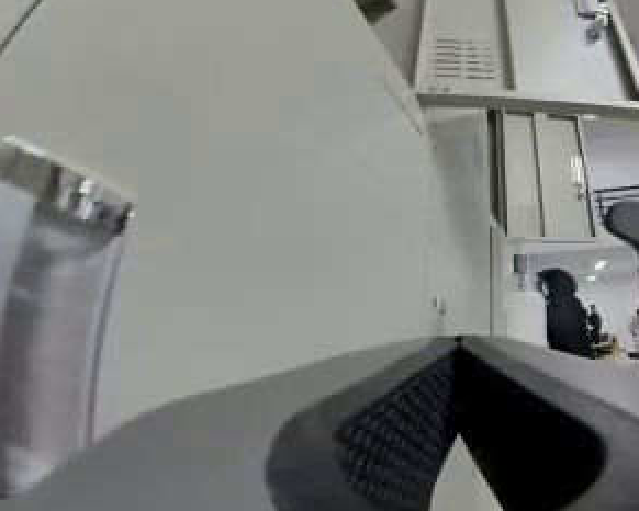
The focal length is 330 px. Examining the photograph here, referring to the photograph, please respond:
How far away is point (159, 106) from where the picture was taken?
111mm

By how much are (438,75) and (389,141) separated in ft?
0.450

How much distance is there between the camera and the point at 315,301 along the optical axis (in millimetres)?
180

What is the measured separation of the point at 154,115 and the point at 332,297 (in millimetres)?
123

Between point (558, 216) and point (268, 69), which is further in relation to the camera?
point (558, 216)

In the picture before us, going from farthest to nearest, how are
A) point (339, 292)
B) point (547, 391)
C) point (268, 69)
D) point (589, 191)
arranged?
1. point (589, 191)
2. point (339, 292)
3. point (268, 69)
4. point (547, 391)

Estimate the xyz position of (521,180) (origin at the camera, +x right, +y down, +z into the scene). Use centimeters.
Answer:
(52.7, -18.3, 75.3)

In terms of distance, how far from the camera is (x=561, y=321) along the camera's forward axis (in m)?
1.344

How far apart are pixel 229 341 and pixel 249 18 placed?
13.5 cm

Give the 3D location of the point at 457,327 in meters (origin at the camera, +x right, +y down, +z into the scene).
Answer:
(0.150, 0.089, 0.363)

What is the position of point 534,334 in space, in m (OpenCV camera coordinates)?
(0.527, 0.236, 0.749)

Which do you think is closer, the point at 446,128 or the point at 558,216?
the point at 446,128

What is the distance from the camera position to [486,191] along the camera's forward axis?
1.740ft

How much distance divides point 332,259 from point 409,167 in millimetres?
128

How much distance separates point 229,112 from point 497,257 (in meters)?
0.568

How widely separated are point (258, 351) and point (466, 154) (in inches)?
15.95

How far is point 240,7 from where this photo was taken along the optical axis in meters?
0.128

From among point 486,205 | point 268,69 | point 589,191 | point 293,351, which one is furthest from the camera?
point 589,191

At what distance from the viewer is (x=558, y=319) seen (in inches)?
53.40

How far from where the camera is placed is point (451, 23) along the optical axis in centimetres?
31.3

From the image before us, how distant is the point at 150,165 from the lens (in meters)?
0.112

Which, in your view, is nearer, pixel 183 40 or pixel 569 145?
pixel 183 40

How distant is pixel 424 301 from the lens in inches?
11.44
